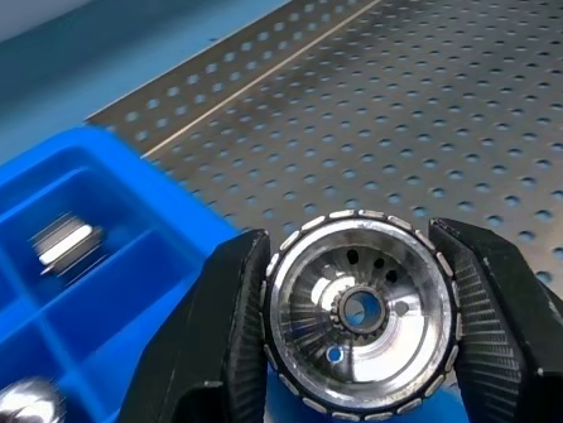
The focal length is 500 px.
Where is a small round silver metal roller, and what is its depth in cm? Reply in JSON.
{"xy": [361, 321], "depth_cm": 9.6}
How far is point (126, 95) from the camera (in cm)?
28.4
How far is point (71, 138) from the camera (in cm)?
22.7
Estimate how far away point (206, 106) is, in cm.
32.1
